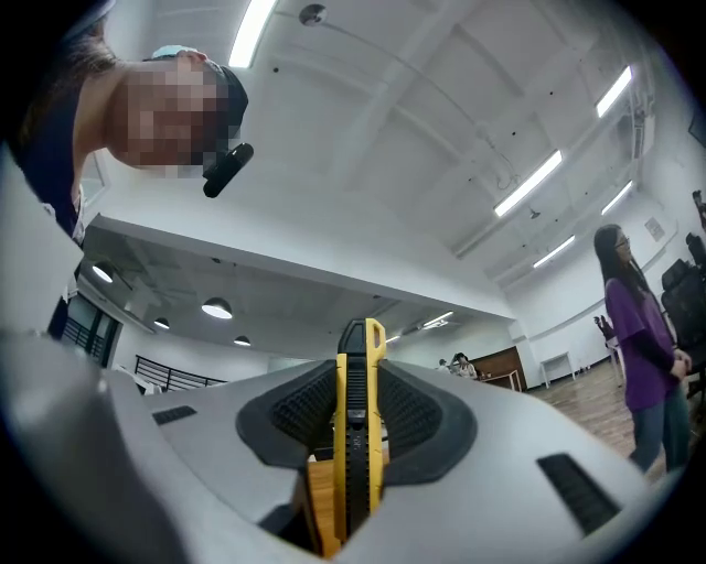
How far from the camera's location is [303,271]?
1525mm

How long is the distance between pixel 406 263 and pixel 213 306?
307.2cm

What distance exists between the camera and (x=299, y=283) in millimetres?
4268

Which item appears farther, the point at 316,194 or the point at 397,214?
the point at 397,214

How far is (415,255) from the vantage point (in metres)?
2.50

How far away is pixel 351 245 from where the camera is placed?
1908 millimetres

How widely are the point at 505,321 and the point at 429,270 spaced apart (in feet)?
11.54

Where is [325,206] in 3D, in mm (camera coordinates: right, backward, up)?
(-388, -2107, 991)

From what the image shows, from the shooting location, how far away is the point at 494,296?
3.56 meters

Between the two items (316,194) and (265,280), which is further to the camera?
(265,280)

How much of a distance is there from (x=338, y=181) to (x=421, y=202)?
1.45 metres

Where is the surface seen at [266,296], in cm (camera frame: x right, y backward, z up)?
(-272.2, -475.9, -50.9)

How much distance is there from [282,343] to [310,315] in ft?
5.41

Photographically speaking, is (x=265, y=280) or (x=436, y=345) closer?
(x=265, y=280)

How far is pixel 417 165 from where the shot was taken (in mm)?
2123

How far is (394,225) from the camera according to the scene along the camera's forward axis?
2.69m

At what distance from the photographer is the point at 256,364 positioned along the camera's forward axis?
566.6cm
